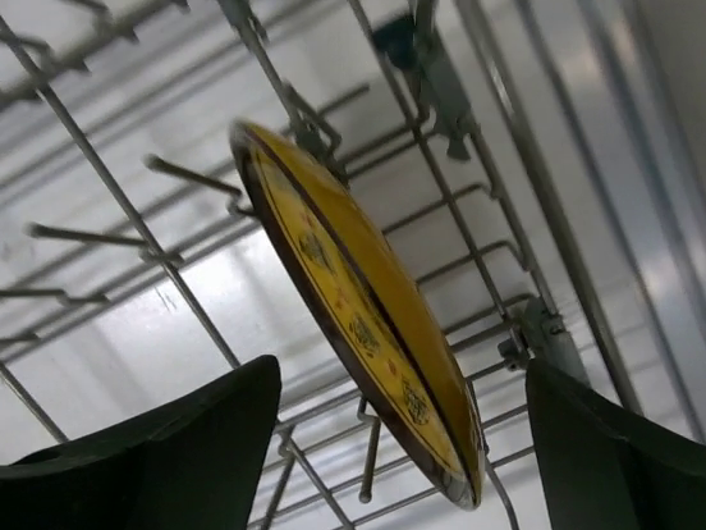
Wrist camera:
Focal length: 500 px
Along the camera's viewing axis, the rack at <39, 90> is 23.8cm out.
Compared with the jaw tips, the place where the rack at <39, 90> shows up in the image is higher.
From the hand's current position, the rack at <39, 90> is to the left.
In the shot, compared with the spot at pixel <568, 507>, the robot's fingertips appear higher.
